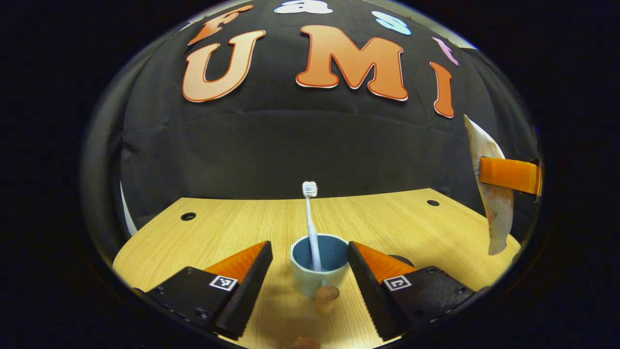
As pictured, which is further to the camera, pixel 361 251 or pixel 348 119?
pixel 348 119

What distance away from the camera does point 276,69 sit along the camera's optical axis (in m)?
0.334

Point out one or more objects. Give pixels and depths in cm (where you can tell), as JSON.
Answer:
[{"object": "tube", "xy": [489, 193]}, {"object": "light wooden desktop", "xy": [233, 223], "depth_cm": 37.5}]

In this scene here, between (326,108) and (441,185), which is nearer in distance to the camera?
(326,108)

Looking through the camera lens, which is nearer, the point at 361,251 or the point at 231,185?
the point at 361,251

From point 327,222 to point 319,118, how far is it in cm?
33.2

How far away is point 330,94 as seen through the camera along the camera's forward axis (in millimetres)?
389

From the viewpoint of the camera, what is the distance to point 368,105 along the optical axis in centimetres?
41.7

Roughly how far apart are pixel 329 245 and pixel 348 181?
1.163 ft

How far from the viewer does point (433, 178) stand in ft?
1.909

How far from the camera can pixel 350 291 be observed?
0.182m

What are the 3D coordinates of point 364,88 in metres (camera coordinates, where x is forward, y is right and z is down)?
(0.388, 0.175, -0.315)

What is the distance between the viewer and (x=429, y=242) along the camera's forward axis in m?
0.269

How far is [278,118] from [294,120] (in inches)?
1.82

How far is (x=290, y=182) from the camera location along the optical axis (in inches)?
19.62

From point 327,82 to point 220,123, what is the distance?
0.343 m

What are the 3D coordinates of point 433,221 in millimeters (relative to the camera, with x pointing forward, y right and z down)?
(347, 388, 156)

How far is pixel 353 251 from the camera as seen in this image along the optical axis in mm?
125
